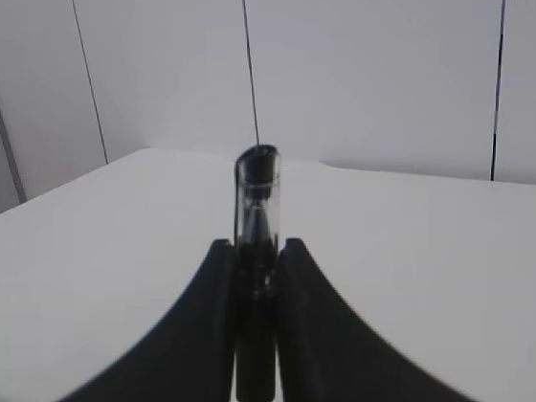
How far do you have to raise or lower the gripper, in its own frame, to point straight at the pen near 257,229 (inches)?
Up: 0.5 inches.
